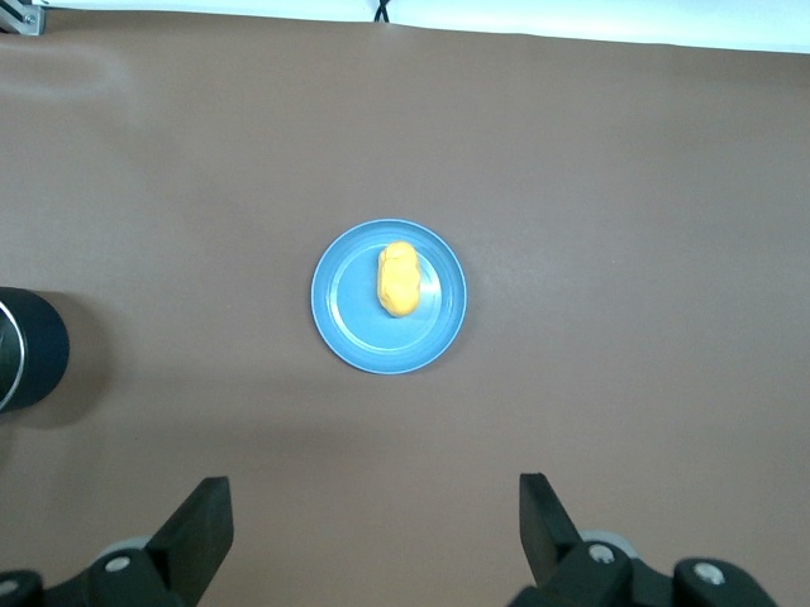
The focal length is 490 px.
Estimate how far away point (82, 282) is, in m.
0.64
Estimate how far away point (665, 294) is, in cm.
65.4
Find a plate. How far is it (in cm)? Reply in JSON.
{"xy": [356, 323], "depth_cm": 63.7}
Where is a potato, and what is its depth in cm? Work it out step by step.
Position in the image: (399, 280)
Edge pixels: (399, 242), (399, 316)
Apparent size = 316 - 242 = 74 px
Real size: about 9.3 cm
Depth = focal length * real size / apparent size = 490 * 9.3 / 74 = 61.6 cm
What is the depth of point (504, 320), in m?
0.65
